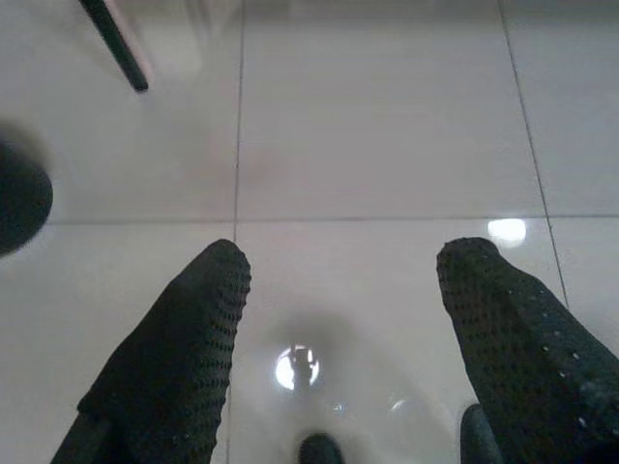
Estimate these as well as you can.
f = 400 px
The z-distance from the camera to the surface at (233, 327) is 3.5 inches.
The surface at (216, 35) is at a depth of 32.4 inches.
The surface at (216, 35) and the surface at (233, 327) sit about 34.4 inches from each other.
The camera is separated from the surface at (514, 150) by 28.9 inches.
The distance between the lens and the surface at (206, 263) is 3.4 inches.
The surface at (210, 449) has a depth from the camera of 2.9 inches.
